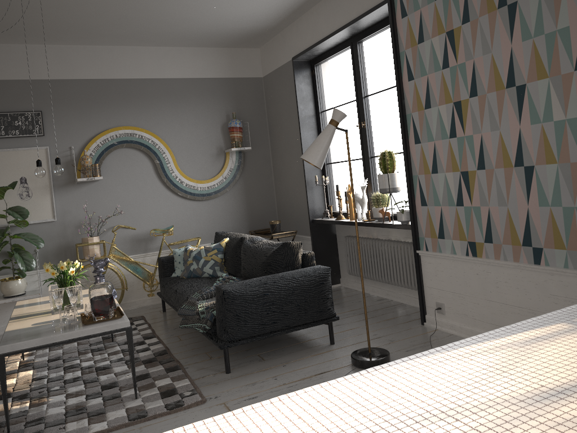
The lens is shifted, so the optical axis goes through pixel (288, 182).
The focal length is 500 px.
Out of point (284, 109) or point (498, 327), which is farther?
point (284, 109)

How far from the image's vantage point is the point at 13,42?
5.21m

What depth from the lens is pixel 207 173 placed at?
611 cm

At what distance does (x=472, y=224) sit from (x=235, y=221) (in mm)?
3404

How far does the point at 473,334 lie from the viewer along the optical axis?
3513mm

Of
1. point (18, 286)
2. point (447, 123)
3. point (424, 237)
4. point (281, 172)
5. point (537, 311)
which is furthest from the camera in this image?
point (281, 172)

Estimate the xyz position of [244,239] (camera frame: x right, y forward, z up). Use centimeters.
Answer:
(-41, 457, -52)

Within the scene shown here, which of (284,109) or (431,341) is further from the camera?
(284,109)

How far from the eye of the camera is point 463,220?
3520mm

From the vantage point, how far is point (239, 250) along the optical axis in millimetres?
4662

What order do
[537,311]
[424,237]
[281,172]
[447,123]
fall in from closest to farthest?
[537,311] → [447,123] → [424,237] → [281,172]

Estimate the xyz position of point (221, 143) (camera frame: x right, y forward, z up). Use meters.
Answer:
(-0.84, 6.20, 0.48)

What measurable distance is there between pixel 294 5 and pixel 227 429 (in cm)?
462

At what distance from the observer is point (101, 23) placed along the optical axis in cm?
495

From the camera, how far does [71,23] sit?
15.9ft

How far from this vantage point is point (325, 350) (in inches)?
142

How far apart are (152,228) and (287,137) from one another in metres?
1.91

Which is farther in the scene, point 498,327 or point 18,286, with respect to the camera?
point 18,286

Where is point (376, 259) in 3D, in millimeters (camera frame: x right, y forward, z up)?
(856, 4869, -748)

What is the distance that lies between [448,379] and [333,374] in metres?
2.22

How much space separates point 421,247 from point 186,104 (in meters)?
3.42

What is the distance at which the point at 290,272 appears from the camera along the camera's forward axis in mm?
3644

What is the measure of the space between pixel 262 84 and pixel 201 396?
14.1 feet
